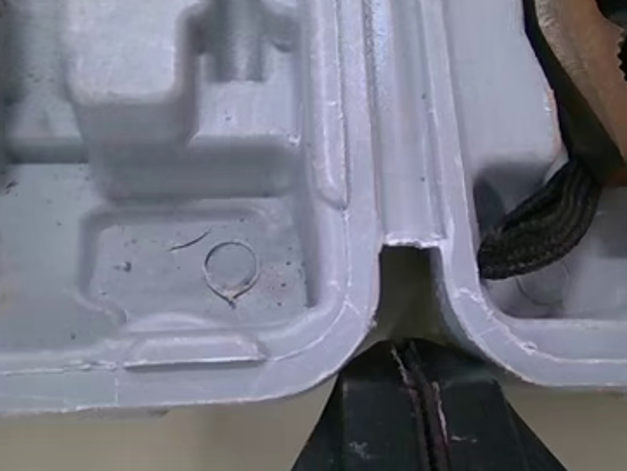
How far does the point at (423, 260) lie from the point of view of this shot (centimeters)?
8.7 centimeters

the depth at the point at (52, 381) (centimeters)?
7.4 centimeters

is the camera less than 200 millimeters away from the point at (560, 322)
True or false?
true

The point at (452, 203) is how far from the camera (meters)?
0.086 meters

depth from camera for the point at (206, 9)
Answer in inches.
3.9 inches

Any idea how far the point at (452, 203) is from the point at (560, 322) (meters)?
0.020 meters

